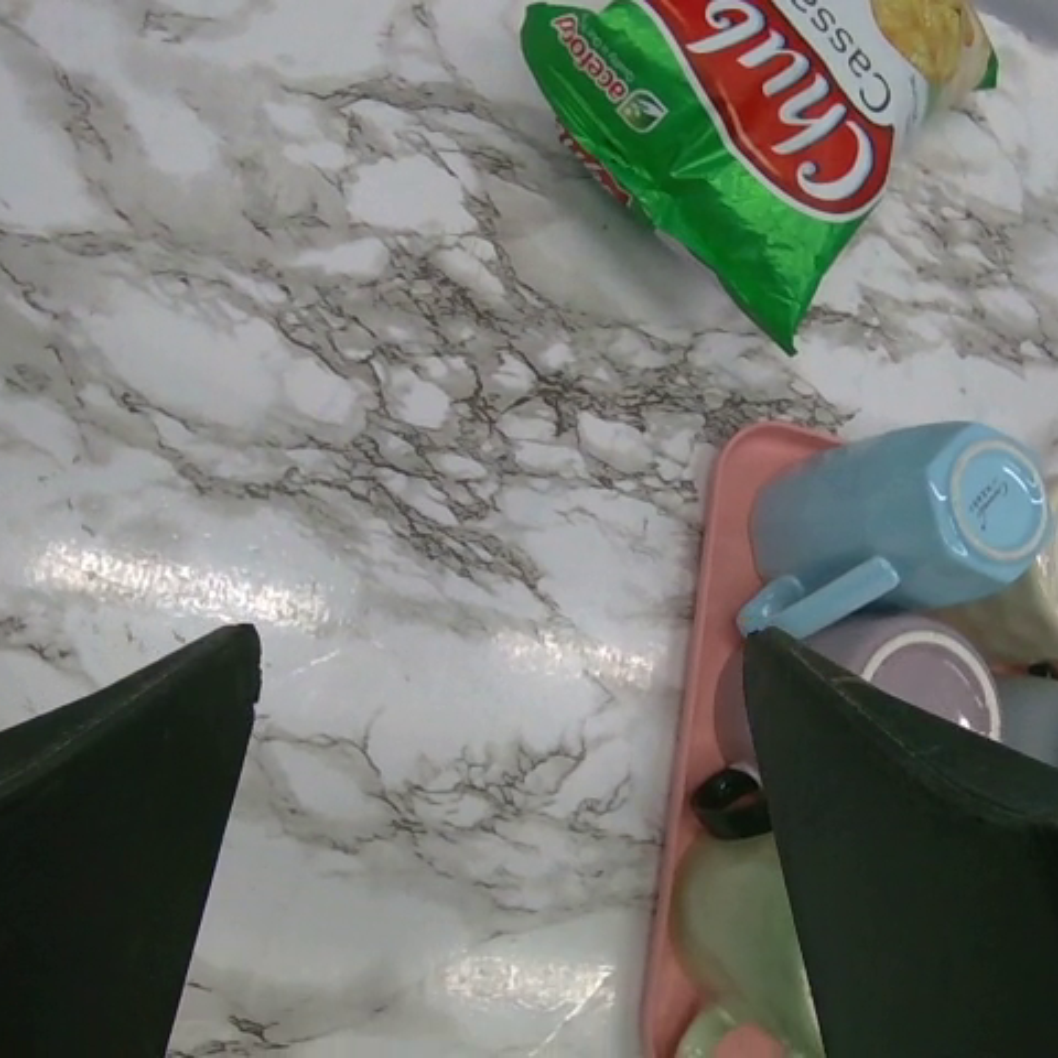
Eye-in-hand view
Input: Which side of the blue glazed mug at (918, 516) needs a block so the pale green mug at (732, 920) can't slide sideways into it, right or left, from the camera's view? Return JSON.
Output: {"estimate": "left"}
Input: Scanning the picture right to left like Arabic text, which would you reach first, the blue glazed mug at (918, 516) or the pale green mug at (732, 920)? Return JSON.
Output: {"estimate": "the blue glazed mug"}
Input: Turn the image a quarter turn counterclockwise. Which of the blue glazed mug at (918, 516) or the pale green mug at (732, 920) would then be further right? Return JSON.
Output: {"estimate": "the pale green mug"}
